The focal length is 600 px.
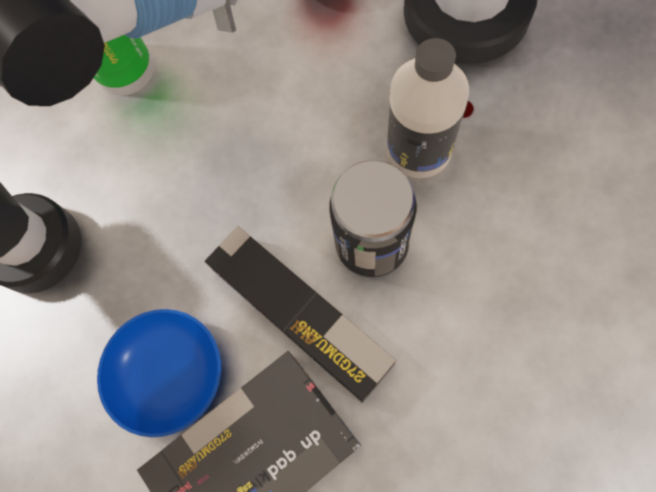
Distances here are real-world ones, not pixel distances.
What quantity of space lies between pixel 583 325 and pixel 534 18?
1.078 feet

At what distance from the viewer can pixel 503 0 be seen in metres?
0.585

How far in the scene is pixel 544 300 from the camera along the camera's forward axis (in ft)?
1.797

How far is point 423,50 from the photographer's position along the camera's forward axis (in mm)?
455

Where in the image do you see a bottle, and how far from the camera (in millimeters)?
(425,110), 481 millimeters

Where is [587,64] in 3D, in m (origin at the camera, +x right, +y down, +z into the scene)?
(0.267, -0.187, 0.617)

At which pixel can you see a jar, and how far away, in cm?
[372,217], 45.8 cm

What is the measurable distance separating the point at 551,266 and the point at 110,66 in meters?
0.467

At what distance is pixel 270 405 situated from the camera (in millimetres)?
487

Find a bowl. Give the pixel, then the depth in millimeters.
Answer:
(158,373), 546 millimeters

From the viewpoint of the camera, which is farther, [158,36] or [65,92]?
[158,36]

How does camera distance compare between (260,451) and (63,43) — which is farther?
(260,451)

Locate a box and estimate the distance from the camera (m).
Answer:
(257, 439), 0.480 m

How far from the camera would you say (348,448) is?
18.63 inches

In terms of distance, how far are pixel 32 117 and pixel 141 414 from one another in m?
0.341

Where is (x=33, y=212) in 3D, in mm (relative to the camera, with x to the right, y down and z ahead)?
(-271, -31, 553)

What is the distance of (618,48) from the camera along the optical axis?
62.0 cm

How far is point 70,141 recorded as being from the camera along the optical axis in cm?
62.9

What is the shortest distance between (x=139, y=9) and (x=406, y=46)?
12.12 inches

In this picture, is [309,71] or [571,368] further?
[309,71]

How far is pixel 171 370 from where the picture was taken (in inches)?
21.52
